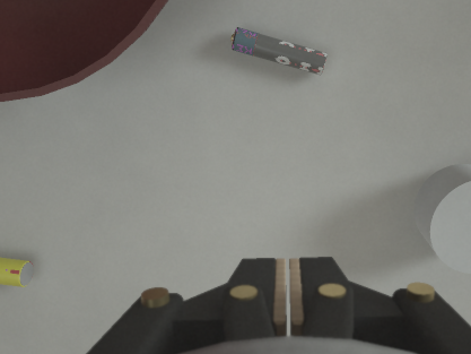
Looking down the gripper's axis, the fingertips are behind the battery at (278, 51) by 13 cm.
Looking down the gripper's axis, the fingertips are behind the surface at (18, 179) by 15 cm.
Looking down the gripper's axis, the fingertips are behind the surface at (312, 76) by 14 cm.
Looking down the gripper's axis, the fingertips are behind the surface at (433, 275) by 14 cm.
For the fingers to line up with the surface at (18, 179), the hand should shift 14 cm left.
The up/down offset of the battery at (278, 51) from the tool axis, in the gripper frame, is 6 cm up.
